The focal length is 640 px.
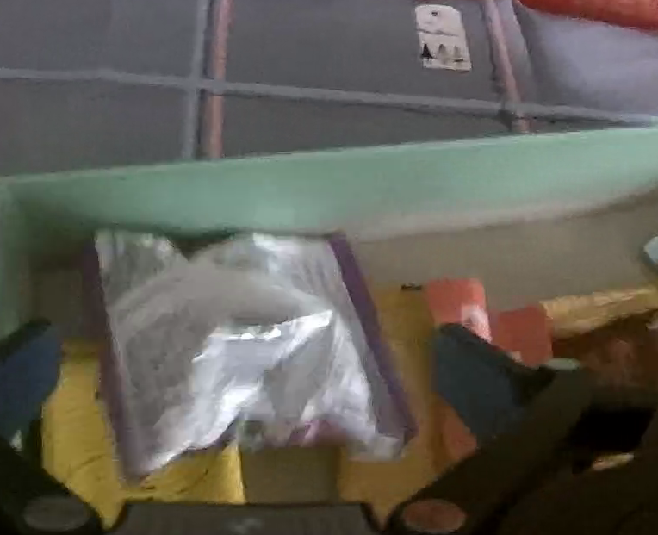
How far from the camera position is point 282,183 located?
20.6 centimetres

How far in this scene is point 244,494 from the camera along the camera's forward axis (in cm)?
19.5

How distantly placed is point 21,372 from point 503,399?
8.9cm

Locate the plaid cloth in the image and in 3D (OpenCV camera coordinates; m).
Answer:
(30, 103), at (-0.138, -0.074, 0.267)

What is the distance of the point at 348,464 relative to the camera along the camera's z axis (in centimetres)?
19.7

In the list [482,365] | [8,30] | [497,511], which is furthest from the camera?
[8,30]

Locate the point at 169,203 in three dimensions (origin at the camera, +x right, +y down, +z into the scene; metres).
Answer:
(-0.052, -0.020, 0.203)

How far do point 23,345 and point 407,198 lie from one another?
0.151 meters

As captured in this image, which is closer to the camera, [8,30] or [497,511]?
[497,511]

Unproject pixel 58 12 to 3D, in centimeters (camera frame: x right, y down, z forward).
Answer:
(-14.3, -13.4, 30.0)

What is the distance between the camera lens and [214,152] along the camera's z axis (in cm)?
27.0

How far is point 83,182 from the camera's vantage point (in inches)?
7.32

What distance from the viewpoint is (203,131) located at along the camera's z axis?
0.900 ft

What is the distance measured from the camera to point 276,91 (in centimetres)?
29.0

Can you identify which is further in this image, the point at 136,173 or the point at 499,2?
the point at 499,2

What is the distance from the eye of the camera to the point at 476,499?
0.229 ft

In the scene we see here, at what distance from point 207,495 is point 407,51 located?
0.788 feet

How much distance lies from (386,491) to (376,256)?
8.9 cm
